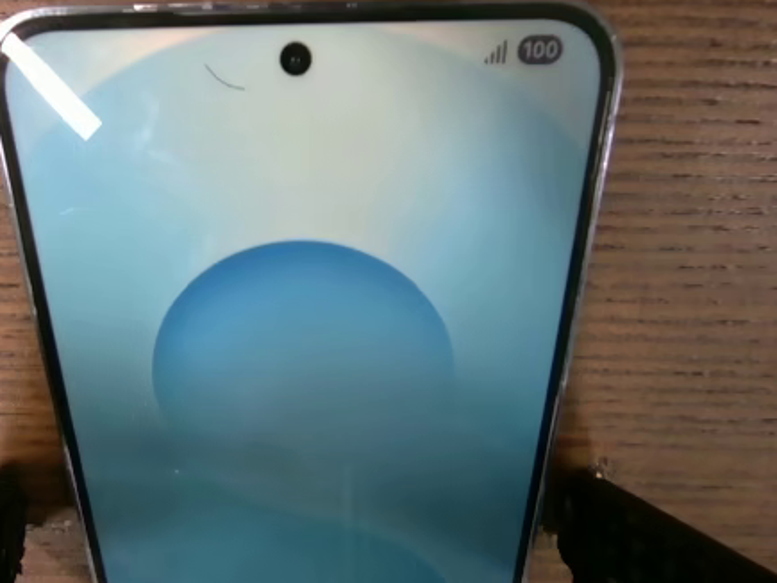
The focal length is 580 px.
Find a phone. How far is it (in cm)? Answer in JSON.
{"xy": [304, 172], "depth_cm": 7.2}
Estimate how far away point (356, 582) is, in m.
0.097
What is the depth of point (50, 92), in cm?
6.9
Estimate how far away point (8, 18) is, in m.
0.070
